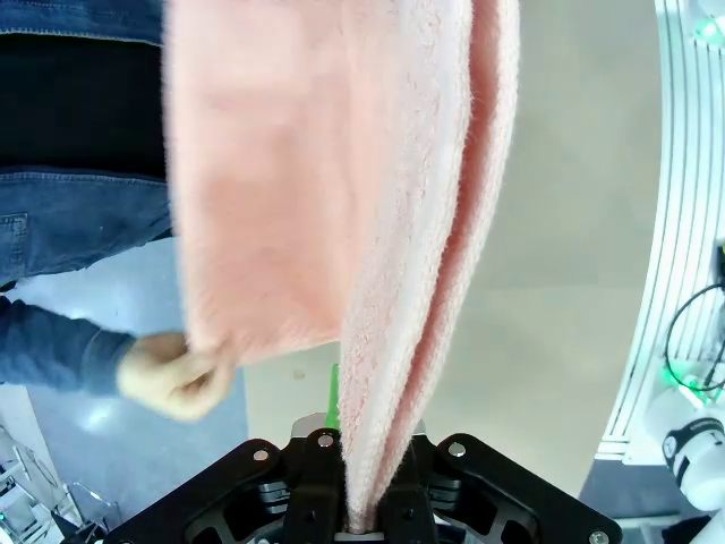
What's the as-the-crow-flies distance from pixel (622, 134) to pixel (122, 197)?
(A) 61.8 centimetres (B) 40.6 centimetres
(A) 61.8 centimetres
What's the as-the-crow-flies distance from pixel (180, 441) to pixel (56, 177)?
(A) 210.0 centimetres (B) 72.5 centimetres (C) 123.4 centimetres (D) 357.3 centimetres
(A) 210.0 centimetres
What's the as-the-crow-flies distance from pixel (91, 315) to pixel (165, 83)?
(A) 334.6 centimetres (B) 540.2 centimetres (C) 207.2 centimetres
(C) 207.2 centimetres
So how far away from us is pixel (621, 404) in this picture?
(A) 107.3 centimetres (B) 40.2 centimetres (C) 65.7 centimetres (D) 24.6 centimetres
(C) 65.7 centimetres
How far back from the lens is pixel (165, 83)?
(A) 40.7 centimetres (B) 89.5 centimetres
(A) 40.7 centimetres
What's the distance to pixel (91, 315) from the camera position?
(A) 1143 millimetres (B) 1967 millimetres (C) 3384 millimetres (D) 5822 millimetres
(B) 1967 millimetres
